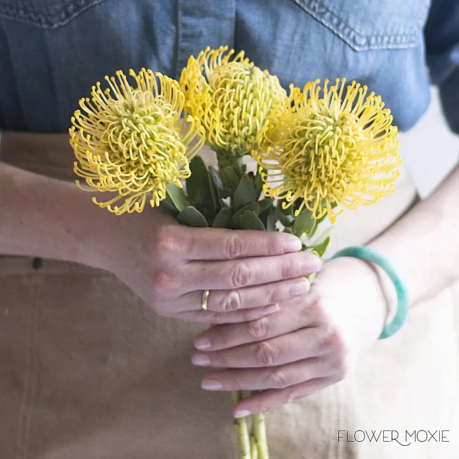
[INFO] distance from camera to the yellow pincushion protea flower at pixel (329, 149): 39.3 cm
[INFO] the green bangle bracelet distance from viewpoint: 52.5 cm
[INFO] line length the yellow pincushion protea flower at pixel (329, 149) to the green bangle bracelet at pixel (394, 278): 16.9 cm
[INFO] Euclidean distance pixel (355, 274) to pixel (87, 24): 26.8 cm
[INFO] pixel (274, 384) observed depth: 49.5 cm
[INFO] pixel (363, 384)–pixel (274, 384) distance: 10.6 cm
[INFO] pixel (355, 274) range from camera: 52.5 cm
